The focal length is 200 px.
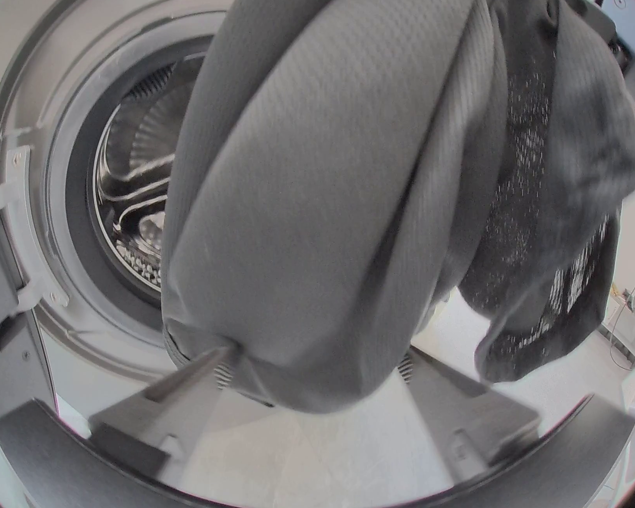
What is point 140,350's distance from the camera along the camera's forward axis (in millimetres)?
154

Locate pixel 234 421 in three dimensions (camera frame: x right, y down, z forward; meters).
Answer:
(-0.157, 0.332, 0.313)

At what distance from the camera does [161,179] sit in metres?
0.311

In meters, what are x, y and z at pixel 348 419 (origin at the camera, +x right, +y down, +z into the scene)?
(0.080, 0.412, 0.421)

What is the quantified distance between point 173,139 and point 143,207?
150 mm

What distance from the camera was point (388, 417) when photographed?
1.424 ft

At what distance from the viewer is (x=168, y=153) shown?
293mm

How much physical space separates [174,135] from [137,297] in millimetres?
294

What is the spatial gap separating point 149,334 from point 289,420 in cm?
40.5

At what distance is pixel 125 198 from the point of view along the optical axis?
29.2 centimetres

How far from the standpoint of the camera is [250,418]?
34.3 cm

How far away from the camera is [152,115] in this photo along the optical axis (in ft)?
0.809

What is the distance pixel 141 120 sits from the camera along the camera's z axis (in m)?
0.241

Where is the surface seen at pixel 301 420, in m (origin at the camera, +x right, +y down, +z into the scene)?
(-0.033, 0.394, 0.402)

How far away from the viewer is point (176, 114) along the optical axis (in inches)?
10.50
